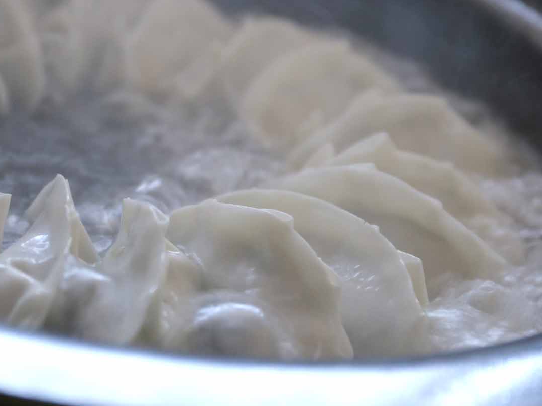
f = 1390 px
(1) Work out which of the dumpling at (402, 220) and pixel (45, 116) is closer to the camera.
a. the dumpling at (402, 220)
b. pixel (45, 116)
Solution: a. the dumpling at (402, 220)
(2) Is pixel (531, 258) less than 600 millimeters out from the lens?
a. Yes
b. No
Solution: a. Yes
(3) Do you think pixel (516, 389) or pixel (516, 194) is closer to the camera?
a. pixel (516, 389)
b. pixel (516, 194)
Solution: a. pixel (516, 389)
(4) How far is the dumpling at (402, 220) to pixel (516, 194)?
a. 76 millimeters
b. 267 millimeters
c. 176 millimeters
d. 116 millimeters
Solution: a. 76 millimeters
(5) Pixel (45, 116) and pixel (531, 258): distance?
a. 82 millimeters
b. 267 millimeters
c. 122 millimeters
d. 180 millimeters
Solution: d. 180 millimeters
